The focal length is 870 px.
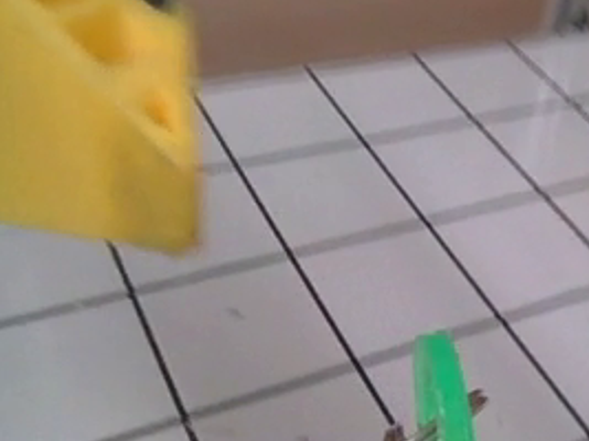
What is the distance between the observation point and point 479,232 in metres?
0.59

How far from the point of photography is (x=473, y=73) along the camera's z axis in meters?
0.76

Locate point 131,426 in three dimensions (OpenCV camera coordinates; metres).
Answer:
(-0.083, 0.107, 0.462)

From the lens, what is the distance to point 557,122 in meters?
0.71

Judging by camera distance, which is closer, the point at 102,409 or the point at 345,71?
the point at 102,409

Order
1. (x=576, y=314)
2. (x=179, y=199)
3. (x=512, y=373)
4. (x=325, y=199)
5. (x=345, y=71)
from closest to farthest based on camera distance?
1. (x=179, y=199)
2. (x=512, y=373)
3. (x=576, y=314)
4. (x=325, y=199)
5. (x=345, y=71)

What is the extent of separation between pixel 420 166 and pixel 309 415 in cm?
24.6

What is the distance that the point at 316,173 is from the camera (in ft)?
2.08

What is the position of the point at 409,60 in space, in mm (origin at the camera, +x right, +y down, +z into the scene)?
(101, -140, 769)

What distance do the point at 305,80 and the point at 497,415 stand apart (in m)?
0.36

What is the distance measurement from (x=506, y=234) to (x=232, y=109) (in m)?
0.23

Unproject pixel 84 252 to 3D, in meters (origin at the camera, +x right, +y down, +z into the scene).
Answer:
(-0.125, 0.021, 0.561)

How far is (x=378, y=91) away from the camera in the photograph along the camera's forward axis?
2.375 feet

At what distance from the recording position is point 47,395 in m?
0.48

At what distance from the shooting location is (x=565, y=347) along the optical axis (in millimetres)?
514

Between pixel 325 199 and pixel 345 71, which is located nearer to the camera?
pixel 325 199

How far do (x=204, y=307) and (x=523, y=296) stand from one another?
20.0 centimetres

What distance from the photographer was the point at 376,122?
2.262 ft

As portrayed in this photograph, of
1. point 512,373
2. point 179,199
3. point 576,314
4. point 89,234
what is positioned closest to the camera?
point 179,199

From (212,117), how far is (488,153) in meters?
0.21

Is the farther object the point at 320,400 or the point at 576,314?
the point at 576,314

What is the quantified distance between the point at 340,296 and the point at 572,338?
0.15 metres

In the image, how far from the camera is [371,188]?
62.5 cm
